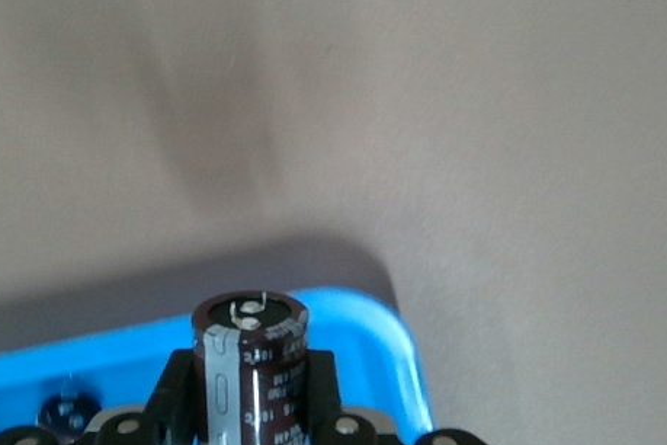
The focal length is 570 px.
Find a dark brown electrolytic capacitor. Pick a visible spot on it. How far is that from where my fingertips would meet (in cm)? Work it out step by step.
Where the fingertips would meet: at (251, 402), depth ≈ 16.4 cm
Dark brown electrolytic capacitor: at (253, 394), depth ≈ 13.1 cm
Forward = object depth - fingertip depth = 13.1 - 16.4 = -3.3 cm
Right of the fingertips ≈ 0.3 cm
Down from the fingertips ≈ -1.4 cm
Total distance = √(forward² + right² + down²) = √((-3.3)² + 0.3² + (-1.4)²) = 3.6 cm
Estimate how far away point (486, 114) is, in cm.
22.7
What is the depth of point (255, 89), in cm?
23.0
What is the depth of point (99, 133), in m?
0.240
